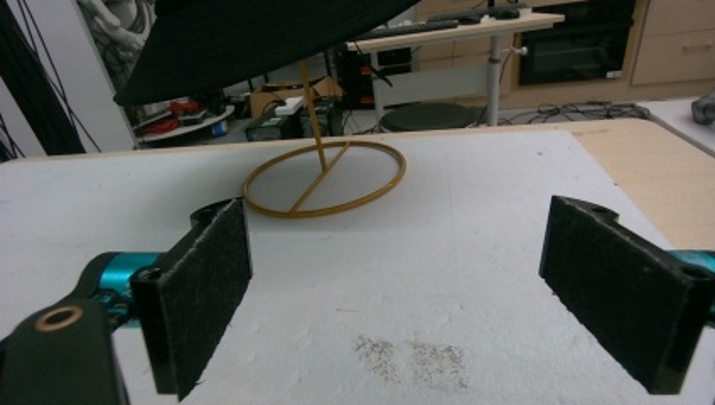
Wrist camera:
Q1. Please estimate how far point x=646, y=149 lies from point x=41, y=242.
1) 103 millimeters
2) 312 millimeters
3) 542 millimeters
4) 179 millimeters
A1. 3

Q2. Check: point x=41, y=242 nearer than 600 millimeters to camera?
1) Yes
2) No
A2. 1

Q3. What's the depth to point x=292, y=122?
1) 2458 millimeters
2) 1693 millimeters
A3. 2

Q4. delta depth point x=646, y=149 vs point x=440, y=211?
1) 33 millimeters
2) 15 millimeters
3) 153 millimeters
4) 71 millimeters
A4. 4

